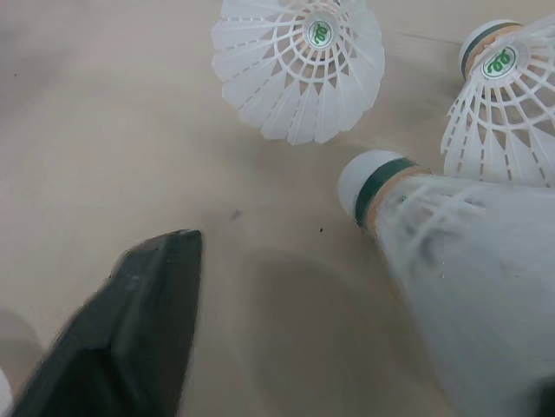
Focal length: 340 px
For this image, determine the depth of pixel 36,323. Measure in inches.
Approx. 4.5in.
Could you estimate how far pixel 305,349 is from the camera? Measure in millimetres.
Approx. 95mm.
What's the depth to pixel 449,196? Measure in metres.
Approx. 0.070m.
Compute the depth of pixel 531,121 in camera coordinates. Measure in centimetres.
Approx. 11.3cm.
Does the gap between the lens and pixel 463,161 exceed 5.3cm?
Yes.
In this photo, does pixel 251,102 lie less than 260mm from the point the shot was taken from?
Yes.
